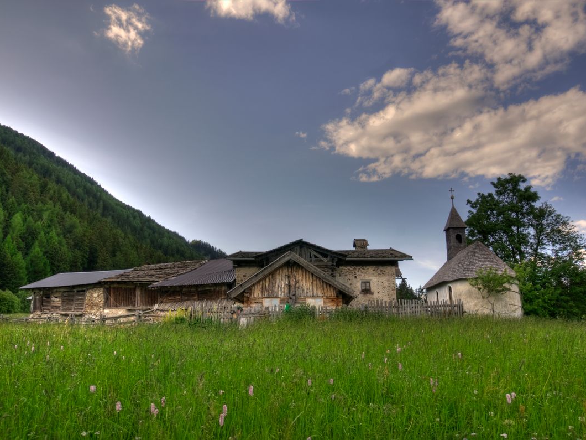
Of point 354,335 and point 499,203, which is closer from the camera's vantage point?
point 354,335

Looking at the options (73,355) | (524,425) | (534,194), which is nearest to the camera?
(524,425)

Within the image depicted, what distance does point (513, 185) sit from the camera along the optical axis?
38.8 m

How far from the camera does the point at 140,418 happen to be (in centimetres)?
307

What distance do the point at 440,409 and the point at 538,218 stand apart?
4123cm

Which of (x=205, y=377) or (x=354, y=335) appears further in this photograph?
(x=354, y=335)

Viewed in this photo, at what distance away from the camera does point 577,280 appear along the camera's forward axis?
33.0 metres

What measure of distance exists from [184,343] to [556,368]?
599 cm

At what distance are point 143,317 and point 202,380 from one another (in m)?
17.6

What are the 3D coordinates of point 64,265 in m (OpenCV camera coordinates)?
(-49.28, 9.86, 76.59)

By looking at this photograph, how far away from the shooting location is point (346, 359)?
5.29 m

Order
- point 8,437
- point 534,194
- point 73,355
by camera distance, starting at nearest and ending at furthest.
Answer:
1. point 8,437
2. point 73,355
3. point 534,194

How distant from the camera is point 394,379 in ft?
14.0

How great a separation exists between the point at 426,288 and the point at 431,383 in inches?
1516

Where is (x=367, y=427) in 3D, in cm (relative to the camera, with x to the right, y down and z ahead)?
(64, 179, 312)

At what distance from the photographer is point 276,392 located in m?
3.60

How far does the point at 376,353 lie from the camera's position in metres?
5.99

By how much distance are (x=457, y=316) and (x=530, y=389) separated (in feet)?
42.4

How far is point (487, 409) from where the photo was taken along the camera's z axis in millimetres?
3645

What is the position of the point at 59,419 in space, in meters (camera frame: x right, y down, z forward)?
(-2.01, 1.72, 3.06)

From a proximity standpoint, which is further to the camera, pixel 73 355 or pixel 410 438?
pixel 73 355

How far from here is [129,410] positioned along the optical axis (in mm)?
3336

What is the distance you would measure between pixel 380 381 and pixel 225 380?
1.76 m
